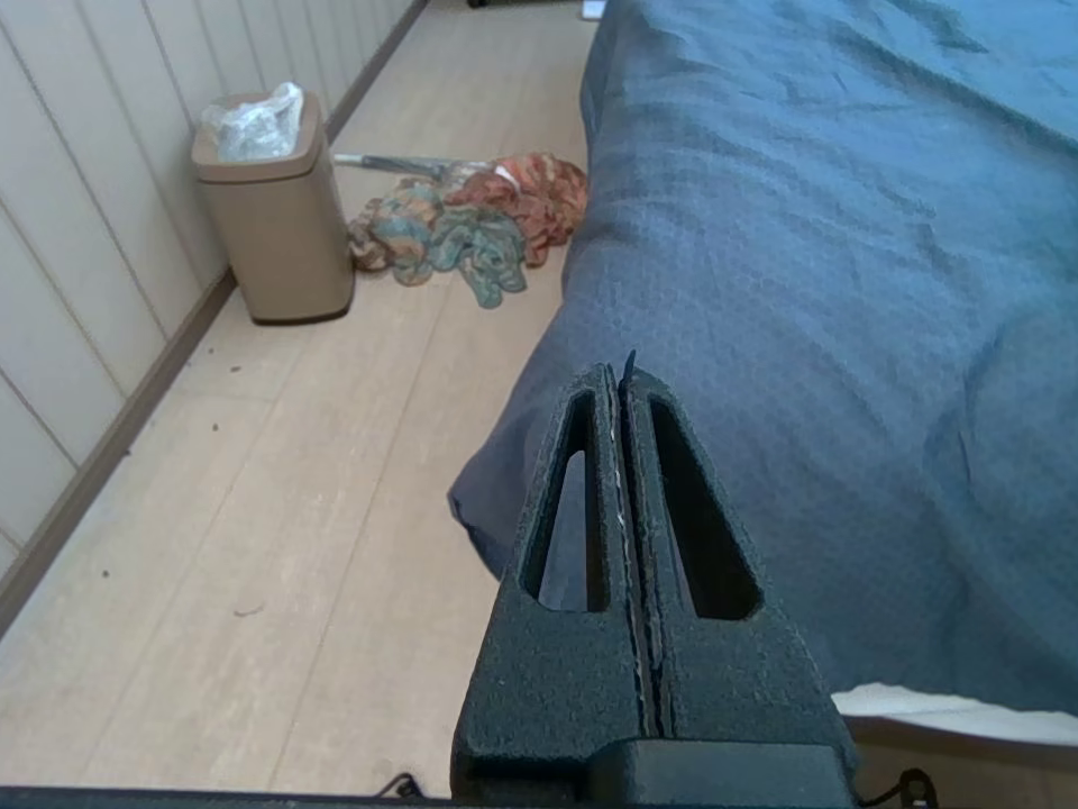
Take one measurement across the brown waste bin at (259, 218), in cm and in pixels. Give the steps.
Actual size ≈ 19.0 cm
Endpoints: (217, 228), (338, 202)
Apparent size = sqrt((338 - 217)^2 + (228 - 202)^2) = 124 px
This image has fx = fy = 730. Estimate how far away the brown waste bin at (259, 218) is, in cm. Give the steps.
Distance = focal length * actual size / apparent size = 730 * 19.0 / 124 = 111.9 cm
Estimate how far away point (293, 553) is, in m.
1.014
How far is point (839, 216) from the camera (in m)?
0.422
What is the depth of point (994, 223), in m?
0.417
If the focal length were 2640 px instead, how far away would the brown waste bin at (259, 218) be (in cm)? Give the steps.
Distance = focal length * actual size / apparent size = 2640 * 19.0 / 124 = 404.5 cm
